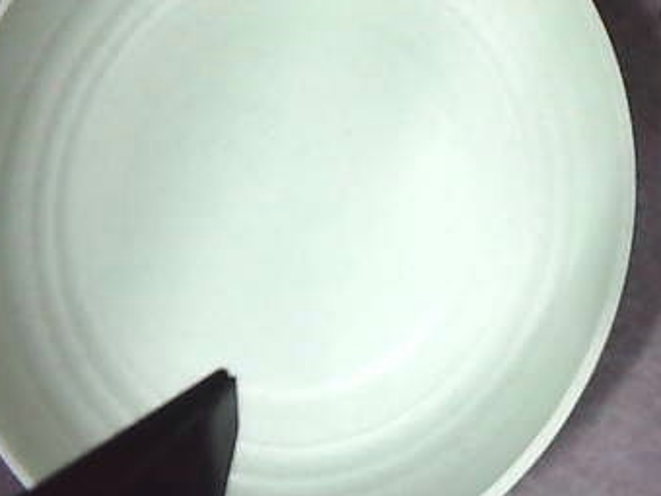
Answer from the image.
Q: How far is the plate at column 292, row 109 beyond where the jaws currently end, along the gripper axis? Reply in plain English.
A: 0.14 m along the approach axis.
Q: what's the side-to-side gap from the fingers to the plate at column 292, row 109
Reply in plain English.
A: Maybe 0.05 m to the left.
